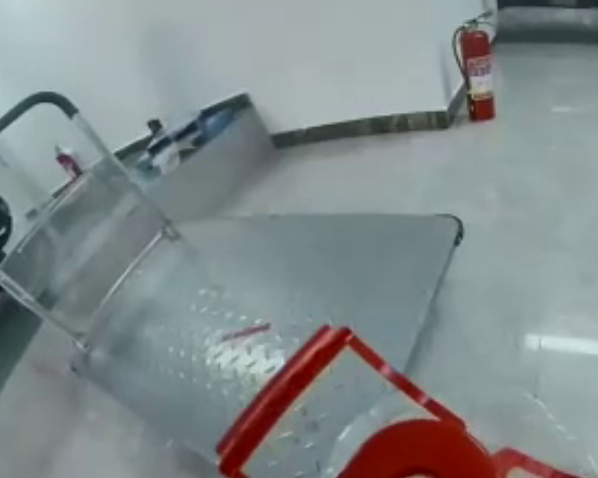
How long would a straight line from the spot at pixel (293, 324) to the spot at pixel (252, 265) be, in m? Approximately 0.3 m.
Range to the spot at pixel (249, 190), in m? I'd estimate 1.8 m.
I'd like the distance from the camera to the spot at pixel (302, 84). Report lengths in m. I'd say 1.8 m.
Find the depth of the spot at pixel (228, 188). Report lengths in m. Its depth is about 1.8 m.
